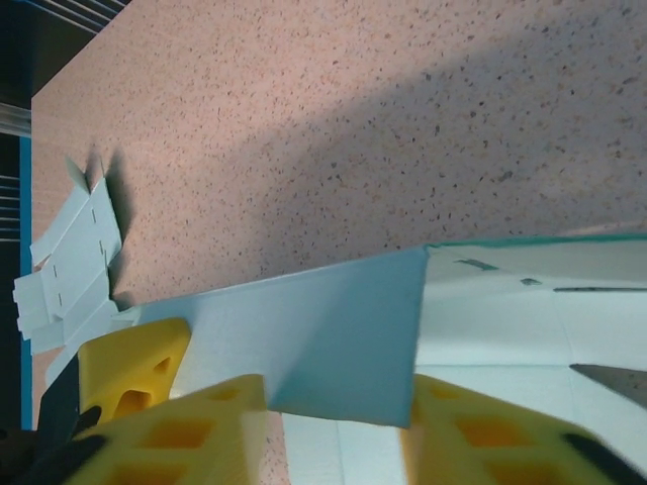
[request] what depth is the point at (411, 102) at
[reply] 9.1 inches
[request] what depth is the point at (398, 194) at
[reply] 9.2 inches
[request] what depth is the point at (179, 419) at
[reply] 2.8 inches
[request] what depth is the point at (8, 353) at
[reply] 26.0 inches
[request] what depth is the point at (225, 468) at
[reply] 2.4 inches
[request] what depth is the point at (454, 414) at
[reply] 2.7 inches
